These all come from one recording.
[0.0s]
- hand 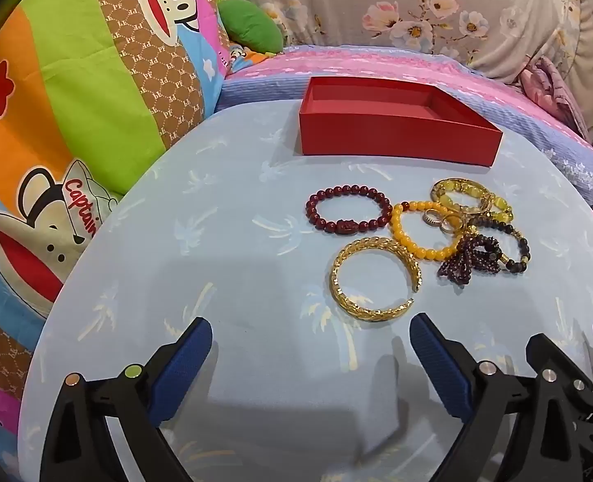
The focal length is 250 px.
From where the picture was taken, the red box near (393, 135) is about 232 mm away.
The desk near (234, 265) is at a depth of 168 mm.
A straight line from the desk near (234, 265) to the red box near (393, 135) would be 201 mm long.
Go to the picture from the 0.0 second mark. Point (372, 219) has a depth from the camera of 179 mm.
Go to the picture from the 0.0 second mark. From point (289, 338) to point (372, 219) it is 104 mm.
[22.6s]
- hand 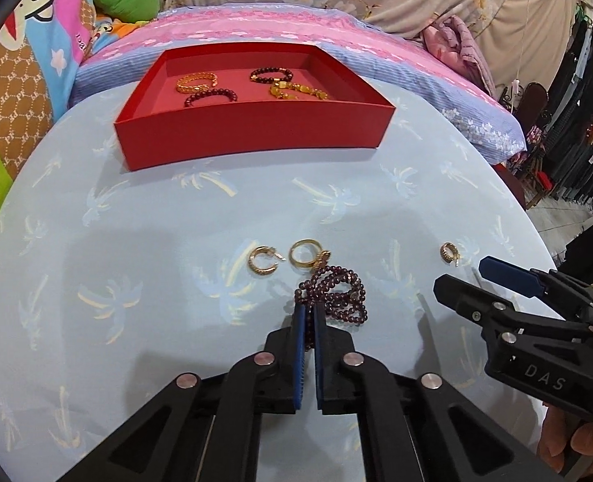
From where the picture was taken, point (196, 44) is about 314 mm away.
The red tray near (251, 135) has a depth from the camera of 189 mm.
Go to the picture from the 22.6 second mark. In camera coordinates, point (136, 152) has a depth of 162 mm.
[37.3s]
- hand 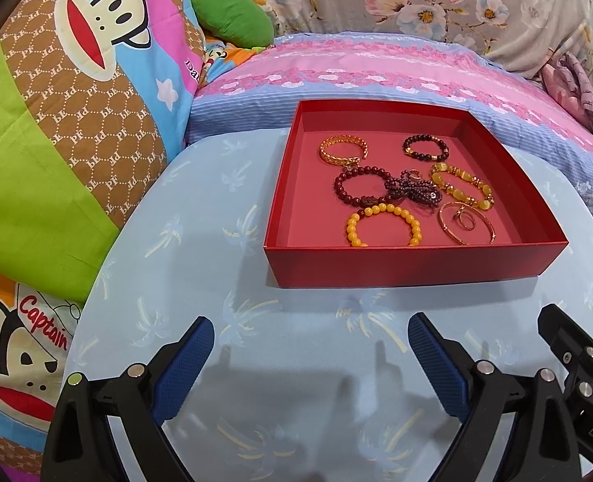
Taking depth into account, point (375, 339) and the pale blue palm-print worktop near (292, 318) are 57 mm apart.
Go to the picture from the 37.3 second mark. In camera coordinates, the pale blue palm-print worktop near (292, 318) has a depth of 167 mm.
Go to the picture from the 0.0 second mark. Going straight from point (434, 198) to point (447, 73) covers 852 mm.
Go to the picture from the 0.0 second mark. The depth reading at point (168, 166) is 283 mm.
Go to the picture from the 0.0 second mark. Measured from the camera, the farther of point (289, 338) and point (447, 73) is point (447, 73).
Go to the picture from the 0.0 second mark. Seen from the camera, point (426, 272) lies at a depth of 149 mm.
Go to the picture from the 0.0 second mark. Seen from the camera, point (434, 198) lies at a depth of 197 mm.
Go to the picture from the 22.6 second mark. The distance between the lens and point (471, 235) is 192 mm.
